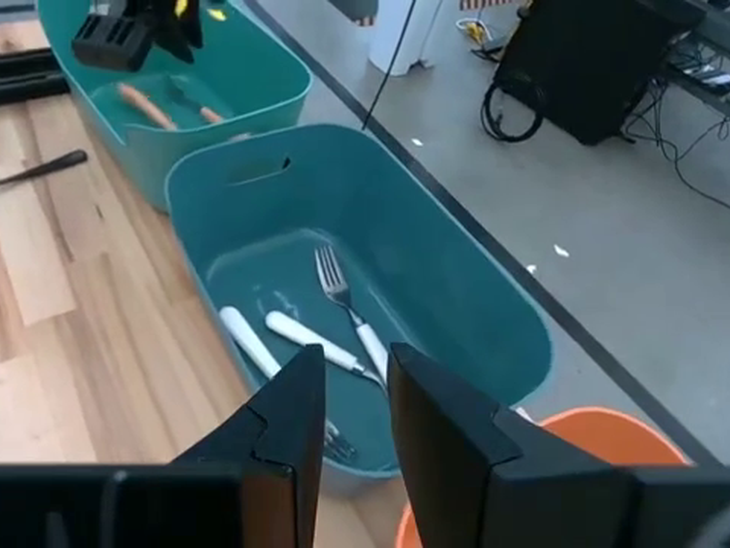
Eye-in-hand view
How far away is the silver fork @ (333, 280) from the hand's fingertips? Reply in plain English.
About 0.357 m from the silver fork @ (333, 280).
how far do the fingers have to go forward to get to the blue bin @ (295, 189)
Reply in plain English.
Estimated 0.361 m.
Quick one: is the blue bin @ (295, 189) leftward of the tool tip?
yes
